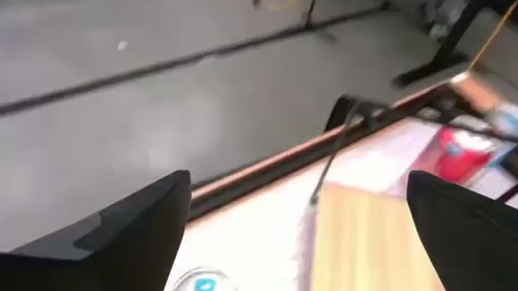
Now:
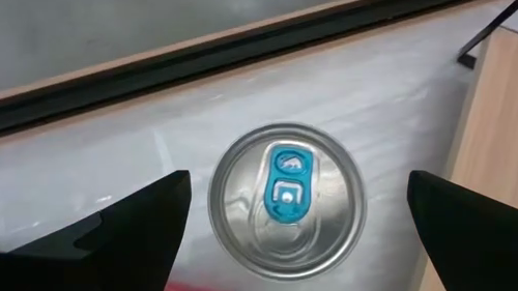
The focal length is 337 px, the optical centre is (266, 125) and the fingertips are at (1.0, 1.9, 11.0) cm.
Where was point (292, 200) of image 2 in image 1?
out of view
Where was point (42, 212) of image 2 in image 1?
out of view
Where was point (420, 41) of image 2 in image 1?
[287, 194]
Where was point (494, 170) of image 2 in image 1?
[334, 279]
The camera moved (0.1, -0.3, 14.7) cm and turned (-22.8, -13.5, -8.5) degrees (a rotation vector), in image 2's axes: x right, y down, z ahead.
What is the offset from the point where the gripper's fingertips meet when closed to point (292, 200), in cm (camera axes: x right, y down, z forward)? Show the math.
Same point in image 1: out of view, so can't triangulate
Depth by eye ≈ 11.8 cm
Right of the camera = (x - centre x) * depth / focal length = (292 - 266) * 11.8 / 337 = 0.9 cm
Down from the camera = (y - centre y) * depth / focal length = (200 - 125) * 11.8 / 337 = 2.6 cm
Offset = (right, down, depth) - fingertips = (0.9, 2.6, 11.8) - (1.0, 1.9, 11.0) = (-0.1, 0.7, 0.8) cm
Between the fingers? maybe
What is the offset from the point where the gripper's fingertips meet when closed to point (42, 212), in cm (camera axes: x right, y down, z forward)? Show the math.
Same point in image 1: out of view, so can't triangulate
Depth by eye ≈ 23.2 cm
Right of the camera ≈ -15.6 cm
Down from the camera ≈ 6.1 cm
Offset = (right, down, depth) - fingertips = (-15.6, 6.1, 23.2) - (1.0, 1.9, 11.0) = (-16.6, 4.2, 12.2) cm
Between the fingers? no
